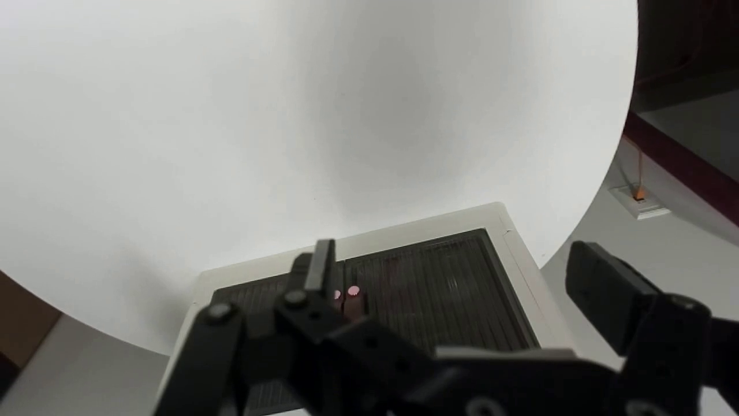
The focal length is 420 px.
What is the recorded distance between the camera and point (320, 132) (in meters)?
0.535

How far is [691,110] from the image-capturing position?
1.214m

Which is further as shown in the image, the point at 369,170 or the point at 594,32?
the point at 369,170

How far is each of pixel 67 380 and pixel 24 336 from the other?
0.239 meters

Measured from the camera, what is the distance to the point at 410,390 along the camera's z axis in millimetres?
79

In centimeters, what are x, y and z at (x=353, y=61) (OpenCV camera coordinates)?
(-2.0, -16.9, 48.3)

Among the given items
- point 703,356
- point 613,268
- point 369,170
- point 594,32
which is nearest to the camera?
point 703,356

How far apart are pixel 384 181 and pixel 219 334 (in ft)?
1.614

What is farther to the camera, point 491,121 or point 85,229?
point 85,229

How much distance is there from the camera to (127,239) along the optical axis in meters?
0.623

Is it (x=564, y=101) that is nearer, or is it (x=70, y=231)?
(x=564, y=101)

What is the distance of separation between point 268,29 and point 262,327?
42.3cm

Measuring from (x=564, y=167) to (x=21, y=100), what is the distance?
0.679m

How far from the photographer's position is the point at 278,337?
11.1 centimetres

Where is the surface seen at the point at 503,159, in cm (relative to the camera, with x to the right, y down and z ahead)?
(17.7, -6.8, 56.7)

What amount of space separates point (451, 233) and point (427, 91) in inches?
7.76

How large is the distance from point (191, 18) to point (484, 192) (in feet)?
1.383

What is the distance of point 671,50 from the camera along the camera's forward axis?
1.223 m

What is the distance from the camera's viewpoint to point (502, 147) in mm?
556

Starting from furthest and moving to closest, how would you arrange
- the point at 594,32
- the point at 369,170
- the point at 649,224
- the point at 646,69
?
the point at 646,69, the point at 649,224, the point at 369,170, the point at 594,32

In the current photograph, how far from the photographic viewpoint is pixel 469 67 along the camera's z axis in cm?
49.2

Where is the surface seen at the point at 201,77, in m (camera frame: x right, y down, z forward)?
(-0.194, -0.152, 0.486)

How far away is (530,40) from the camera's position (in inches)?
18.73
